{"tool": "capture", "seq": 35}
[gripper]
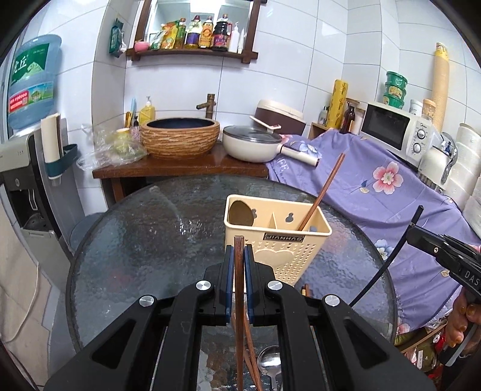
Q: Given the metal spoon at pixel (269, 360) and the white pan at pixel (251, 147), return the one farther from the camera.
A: the white pan
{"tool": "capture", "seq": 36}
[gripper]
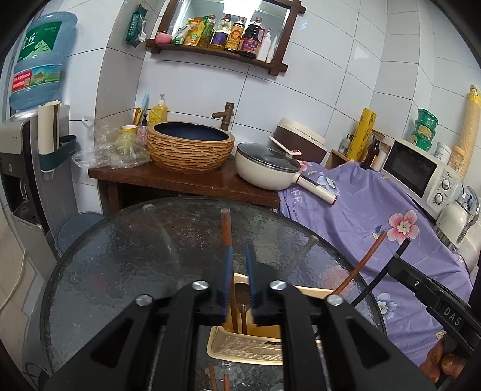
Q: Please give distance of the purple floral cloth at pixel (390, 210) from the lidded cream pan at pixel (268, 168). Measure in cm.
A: 60.8 centimetres
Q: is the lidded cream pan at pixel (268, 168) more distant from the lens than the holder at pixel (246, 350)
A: yes
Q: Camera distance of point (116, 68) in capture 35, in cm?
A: 60.5 centimetres
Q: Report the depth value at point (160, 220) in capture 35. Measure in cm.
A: 43.2 centimetres
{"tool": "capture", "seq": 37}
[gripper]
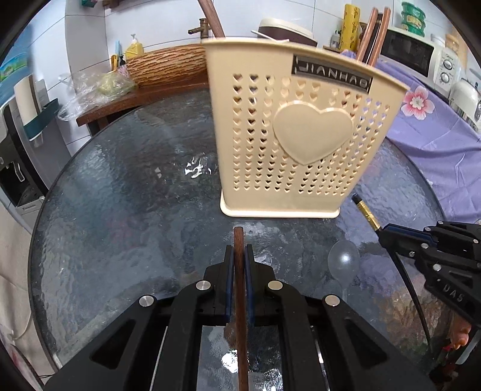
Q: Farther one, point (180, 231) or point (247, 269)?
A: point (180, 231)
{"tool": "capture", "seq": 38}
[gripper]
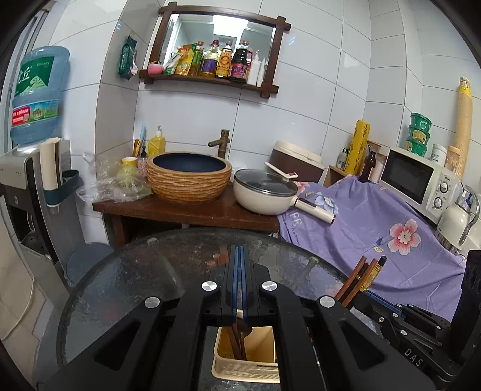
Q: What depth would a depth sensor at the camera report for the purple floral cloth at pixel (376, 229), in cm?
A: 68.0 centimetres
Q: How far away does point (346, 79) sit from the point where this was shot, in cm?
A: 88.7 centimetres
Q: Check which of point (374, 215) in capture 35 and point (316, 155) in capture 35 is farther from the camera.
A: point (316, 155) in capture 35
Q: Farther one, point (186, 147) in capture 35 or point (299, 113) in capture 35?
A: point (299, 113) in capture 35
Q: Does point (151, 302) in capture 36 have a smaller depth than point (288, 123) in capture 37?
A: yes
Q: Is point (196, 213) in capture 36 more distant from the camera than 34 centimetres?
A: yes
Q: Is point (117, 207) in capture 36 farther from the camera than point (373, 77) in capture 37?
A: yes
